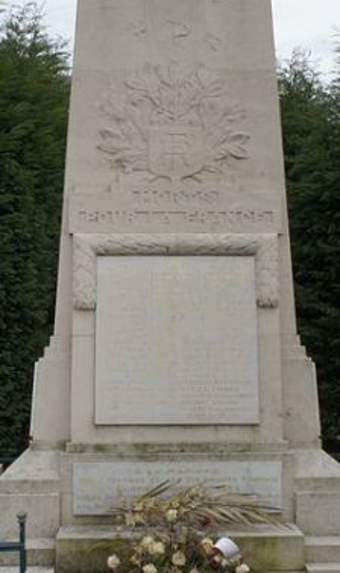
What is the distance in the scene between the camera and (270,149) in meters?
6.93

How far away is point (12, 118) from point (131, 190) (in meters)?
3.99

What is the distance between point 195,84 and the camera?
22.8 ft

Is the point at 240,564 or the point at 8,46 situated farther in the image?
the point at 8,46

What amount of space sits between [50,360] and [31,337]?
152 inches

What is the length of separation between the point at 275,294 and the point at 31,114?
4987 mm

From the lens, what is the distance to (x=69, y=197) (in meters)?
6.87

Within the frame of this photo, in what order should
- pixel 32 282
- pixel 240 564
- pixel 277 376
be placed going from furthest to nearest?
pixel 32 282, pixel 277 376, pixel 240 564

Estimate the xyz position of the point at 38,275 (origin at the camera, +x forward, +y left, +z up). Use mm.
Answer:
(10720, 1395, 122)

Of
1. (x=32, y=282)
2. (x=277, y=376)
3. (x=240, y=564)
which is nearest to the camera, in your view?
(x=240, y=564)

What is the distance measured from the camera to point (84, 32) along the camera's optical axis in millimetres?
6955

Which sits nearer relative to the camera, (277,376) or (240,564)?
(240,564)

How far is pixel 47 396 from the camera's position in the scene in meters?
6.77

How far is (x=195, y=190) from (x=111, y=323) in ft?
3.55

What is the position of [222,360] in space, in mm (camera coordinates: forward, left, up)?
(6645, -346, -485)

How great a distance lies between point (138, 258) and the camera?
6.74 meters

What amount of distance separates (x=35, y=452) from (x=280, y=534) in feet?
5.61

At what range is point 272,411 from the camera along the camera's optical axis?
662cm

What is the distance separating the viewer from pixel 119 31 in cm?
696

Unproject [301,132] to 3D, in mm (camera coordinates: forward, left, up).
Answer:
(13193, -1727, 2026)

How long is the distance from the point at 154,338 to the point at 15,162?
430 centimetres

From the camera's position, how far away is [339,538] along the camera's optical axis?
248 inches

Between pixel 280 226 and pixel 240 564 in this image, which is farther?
pixel 280 226
